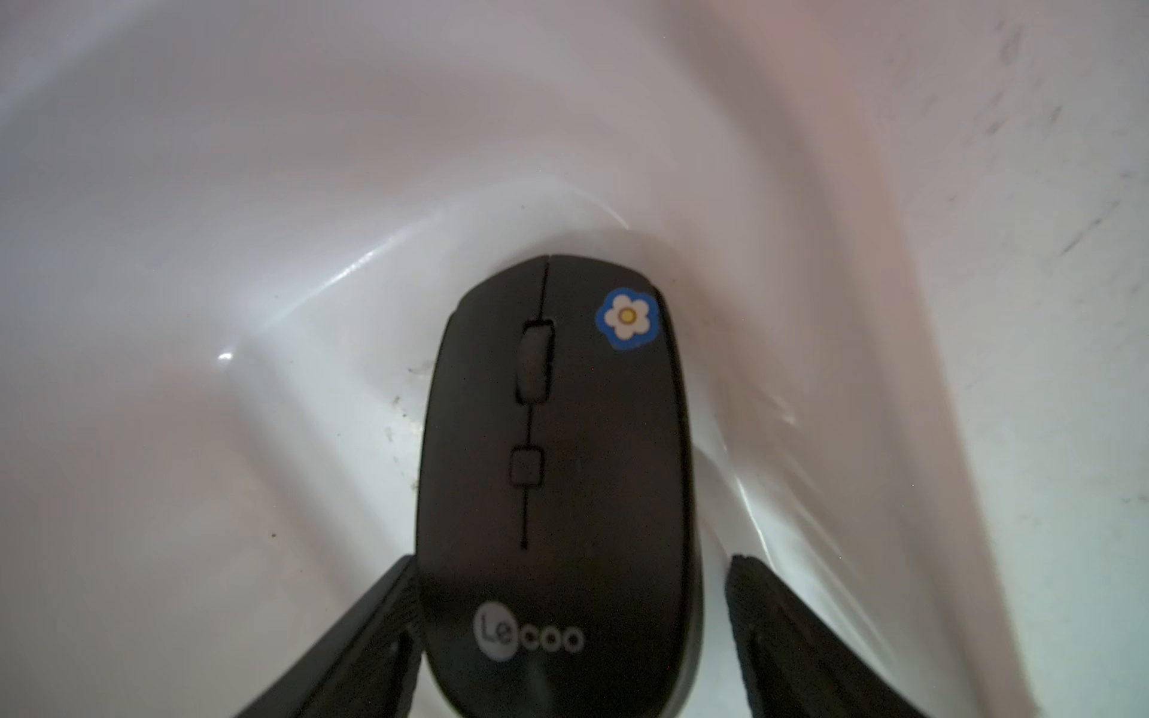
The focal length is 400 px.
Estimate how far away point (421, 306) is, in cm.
10.6
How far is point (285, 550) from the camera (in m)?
0.13
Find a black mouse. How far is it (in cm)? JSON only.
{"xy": [612, 639], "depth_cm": 6.7}
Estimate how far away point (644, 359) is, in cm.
7.7
